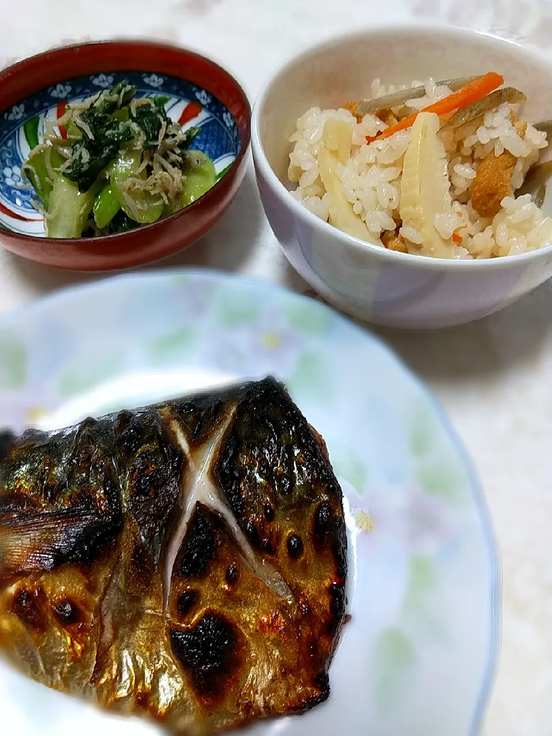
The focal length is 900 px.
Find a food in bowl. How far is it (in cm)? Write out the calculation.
Position in the image: (114, 165)
Edges: (30, 184), (204, 153)
Apparent span = √((204 - 30)² + (184 - 153)²) = 177 px
Physical span ≈ 6.6 cm
Depth = focal length × physical span / apparent span = 900 × 6.6 / 177 = 33.6 cm
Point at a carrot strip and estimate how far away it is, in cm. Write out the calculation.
Position in the image: (450, 102)
Edges: (368, 142), (503, 77)
Apparent span = √((503 - 368)² + (142 - 77)²) = 150 px
Physical span ≈ 5.0 cm
Depth = focal length × physical span / apparent span = 900 × 5.0 / 150 = 30.0 cm
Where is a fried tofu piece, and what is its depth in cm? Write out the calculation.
Position in the image: (493, 183)
Edges: (480, 215), (505, 150)
Apparent span = √((505 - 480)² + (215 - 150)²) = 70 px
Physical span ≈ 2.2 cm
Depth = focal length × physical span / apparent span = 900 × 2.2 / 70 = 28.3 cm
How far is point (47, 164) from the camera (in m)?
0.343
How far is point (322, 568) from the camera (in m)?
0.241
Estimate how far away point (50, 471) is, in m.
0.251
